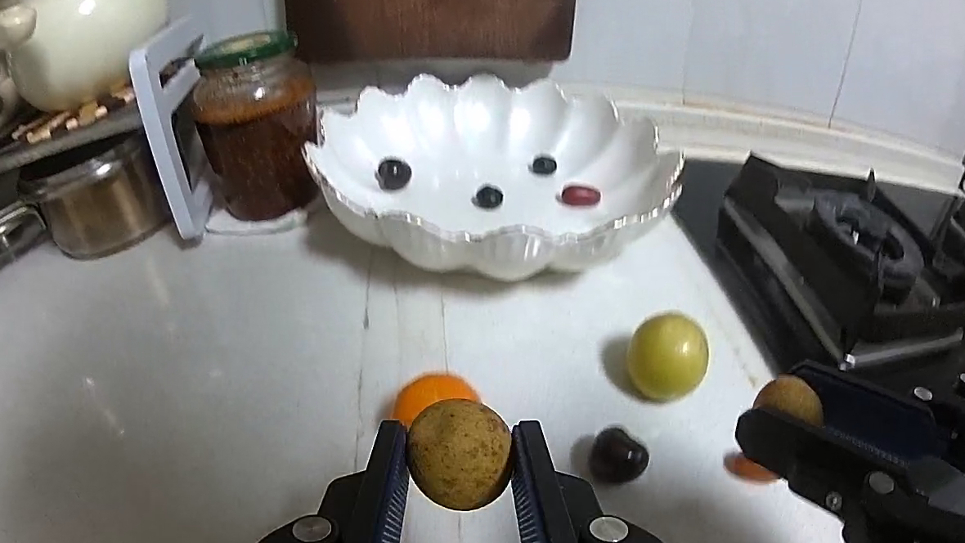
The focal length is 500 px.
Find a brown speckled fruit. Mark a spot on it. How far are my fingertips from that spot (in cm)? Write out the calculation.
Where the fingertips would meet: at (458, 438), depth ≈ 13.1 cm
Brown speckled fruit: at (461, 455), depth ≈ 10.7 cm
Forward = object depth − fingertip depth = 10.7 − 13.1 = -2.4 cm
Right of the fingertips ≈ 0.1 cm
Down from the fingertips ≈ -0.2 cm
Straight-line distance = √(forward² + right² + down²) = √((-2.4)² + 0.1² + (-0.2)²) = 2.4 cm
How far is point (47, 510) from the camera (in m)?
0.197
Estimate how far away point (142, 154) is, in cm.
33.7
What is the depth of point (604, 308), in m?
0.321
